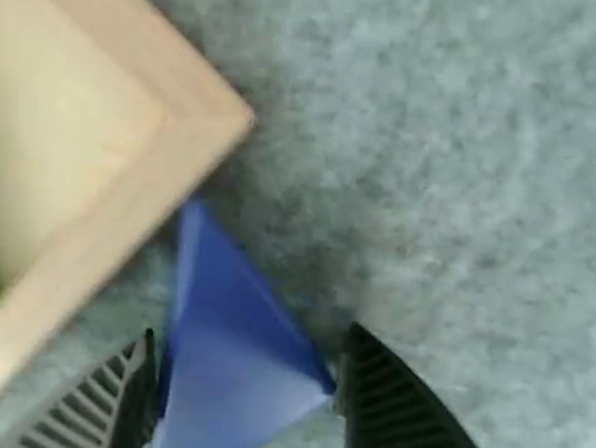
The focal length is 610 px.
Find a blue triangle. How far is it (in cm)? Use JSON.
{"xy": [243, 373], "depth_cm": 11.7}
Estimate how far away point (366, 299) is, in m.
0.12
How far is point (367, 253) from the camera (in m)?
0.11
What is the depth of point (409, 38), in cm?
9.4
